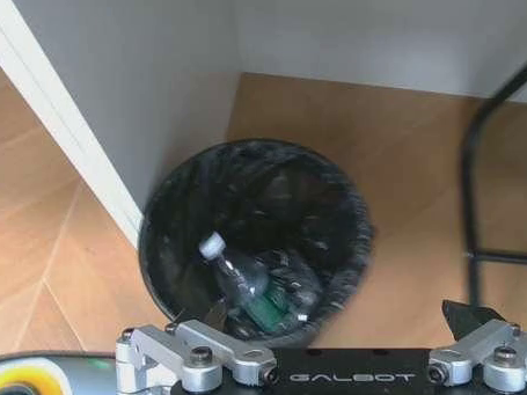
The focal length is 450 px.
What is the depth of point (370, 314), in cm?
74.0
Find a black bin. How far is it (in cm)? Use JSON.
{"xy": [269, 195], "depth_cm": 61.3}
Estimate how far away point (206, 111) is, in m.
0.741
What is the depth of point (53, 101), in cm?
35.4
